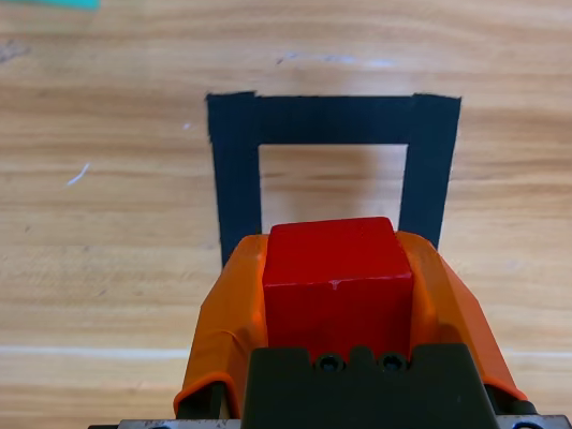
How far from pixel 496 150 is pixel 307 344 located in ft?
0.391

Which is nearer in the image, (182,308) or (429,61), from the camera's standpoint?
(429,61)

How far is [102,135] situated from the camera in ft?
0.592

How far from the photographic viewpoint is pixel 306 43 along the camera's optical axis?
0.163m

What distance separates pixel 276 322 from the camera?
0.380 ft

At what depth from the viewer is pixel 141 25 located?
0.163 m

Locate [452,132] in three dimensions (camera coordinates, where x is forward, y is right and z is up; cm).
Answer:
(17.3, 6.9, 3.4)

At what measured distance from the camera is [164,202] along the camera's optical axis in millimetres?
191

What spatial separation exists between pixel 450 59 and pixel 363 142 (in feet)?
0.150

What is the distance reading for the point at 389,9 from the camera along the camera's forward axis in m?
0.156

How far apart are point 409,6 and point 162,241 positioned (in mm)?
143

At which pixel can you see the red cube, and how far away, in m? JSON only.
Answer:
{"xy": [334, 278], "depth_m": 0.111}

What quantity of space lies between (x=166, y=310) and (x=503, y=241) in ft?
0.546

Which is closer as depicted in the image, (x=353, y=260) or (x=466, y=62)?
(x=353, y=260)

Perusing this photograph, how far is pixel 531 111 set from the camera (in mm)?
168

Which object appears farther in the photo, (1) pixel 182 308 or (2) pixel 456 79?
(1) pixel 182 308

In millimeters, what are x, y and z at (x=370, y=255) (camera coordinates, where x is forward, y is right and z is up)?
(118, 24, -12)

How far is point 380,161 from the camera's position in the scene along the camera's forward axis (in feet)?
0.587
